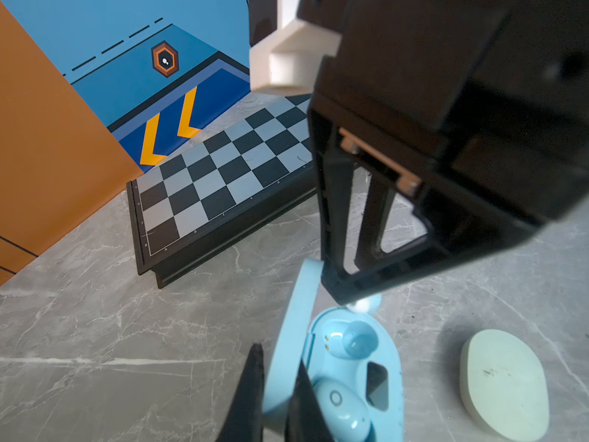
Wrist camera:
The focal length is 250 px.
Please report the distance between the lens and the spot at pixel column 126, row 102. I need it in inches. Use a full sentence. The range from the camera to the spot at pixel column 126, row 102 is 14.4in.
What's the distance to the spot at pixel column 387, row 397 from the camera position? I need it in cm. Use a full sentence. The spot at pixel column 387, row 397 sits 9.9cm from the camera.
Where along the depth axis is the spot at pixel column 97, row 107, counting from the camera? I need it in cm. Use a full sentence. The spot at pixel column 97, row 107 has a depth from the camera of 34.1cm.
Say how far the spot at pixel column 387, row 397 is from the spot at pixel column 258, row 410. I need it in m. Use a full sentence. The spot at pixel column 258, row 410 lies at a distance from the spot at pixel column 387, row 397 of about 0.058m.
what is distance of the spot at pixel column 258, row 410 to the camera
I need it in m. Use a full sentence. In camera coordinates, the spot at pixel column 258, row 410 has a depth of 0.065m.
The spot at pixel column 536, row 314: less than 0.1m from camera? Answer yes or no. No.
